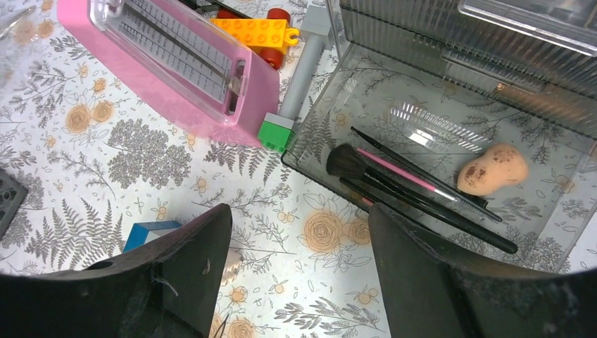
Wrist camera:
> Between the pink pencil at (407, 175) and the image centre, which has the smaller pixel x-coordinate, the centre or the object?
The centre.
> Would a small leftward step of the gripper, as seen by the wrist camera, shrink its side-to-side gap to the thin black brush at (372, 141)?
No.
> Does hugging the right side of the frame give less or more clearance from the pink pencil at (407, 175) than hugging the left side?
Less.
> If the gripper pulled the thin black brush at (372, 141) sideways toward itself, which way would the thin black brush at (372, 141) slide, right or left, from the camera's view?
Left.
